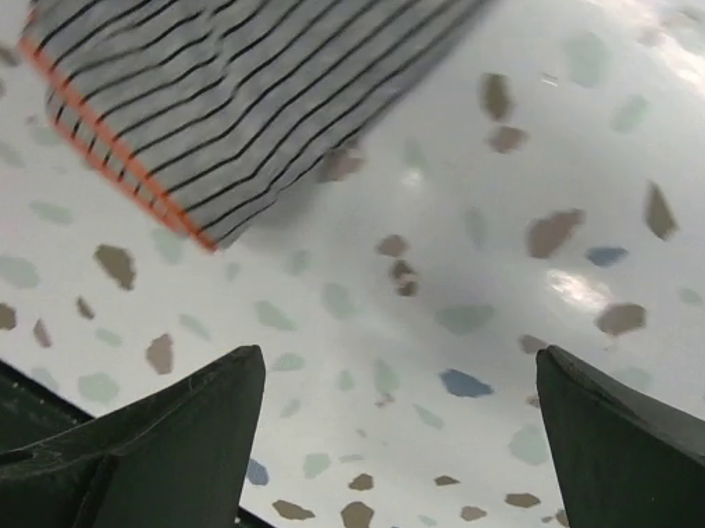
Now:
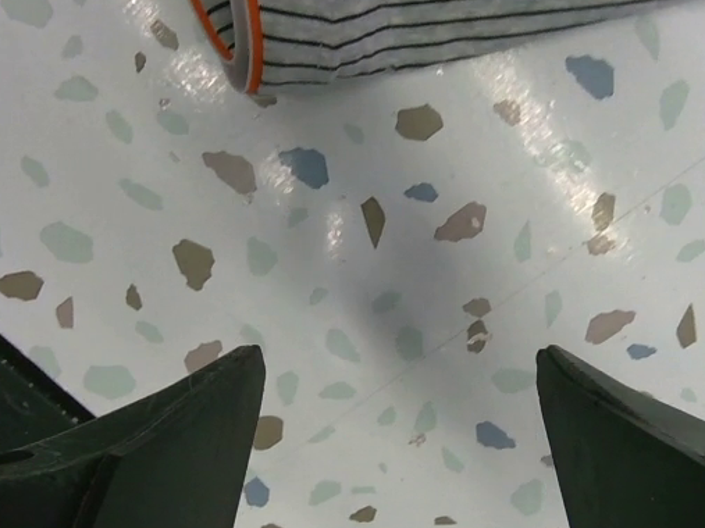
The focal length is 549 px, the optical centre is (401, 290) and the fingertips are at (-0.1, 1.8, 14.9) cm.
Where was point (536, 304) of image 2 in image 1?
[456, 228]
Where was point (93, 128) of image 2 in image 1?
out of view
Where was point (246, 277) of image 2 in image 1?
[164, 268]
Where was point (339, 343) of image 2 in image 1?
[271, 314]
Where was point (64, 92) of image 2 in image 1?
out of view
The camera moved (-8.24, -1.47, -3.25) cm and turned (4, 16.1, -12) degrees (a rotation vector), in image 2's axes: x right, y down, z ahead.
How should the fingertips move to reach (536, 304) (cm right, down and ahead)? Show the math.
In image 1: (456, 228)
Lens distortion: small
Without the rotation = (456, 228) rotated by (-4, -16.1, 12) degrees = (309, 263)
Parallax in x = 309 - 536 = -227 px
Pixels from centre = 309 - 401 = -92 px
Depth = (focal length * move right - pixels from centre * move ahead) / parallax = (549 * (-8.24) - (-92) * (-3.25)) / (-227) = (-4523.76 - 299) / (-227) = -4822.76 / (-227) = 21.2 cm
Right of the camera = (x - centre x) * depth / focal length = (536 - 401) * 21.2 / 549 = 5.2 cm
Down from the camera = (y - centre y) * depth / focal length = (304 - 290) * 21.2 / 549 = 0.5 cm
Offset = (right, down, depth) - fingertips = (5.2, 0.5, 21.2) - (-0.1, 1.8, 14.9) = (5.3, -1.3, 6.3) cm
Between the fingers? no
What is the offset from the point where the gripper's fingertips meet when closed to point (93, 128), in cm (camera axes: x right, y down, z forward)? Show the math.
In image 1: out of view, so can't triangulate
Estimated depth ≈ 18.8 cm
Right of the camera ≈ -10.7 cm
Down from the camera ≈ -5.6 cm
Offset = (right, down, depth) - fingertips = (-10.7, -5.6, 18.8) - (-0.1, 1.8, 14.9) = (-10.6, -7.4, 3.9) cm
Between the fingers? no
